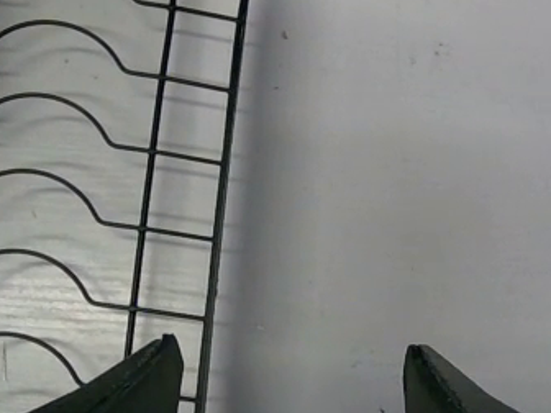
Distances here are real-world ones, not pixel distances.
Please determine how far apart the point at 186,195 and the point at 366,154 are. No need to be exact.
9 cm.
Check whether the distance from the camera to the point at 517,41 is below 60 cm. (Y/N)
Y.
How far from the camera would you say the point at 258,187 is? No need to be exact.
32 cm.
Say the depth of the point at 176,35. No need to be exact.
33 cm.
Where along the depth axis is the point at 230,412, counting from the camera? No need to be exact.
30 cm.
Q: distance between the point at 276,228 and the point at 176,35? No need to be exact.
11 cm.
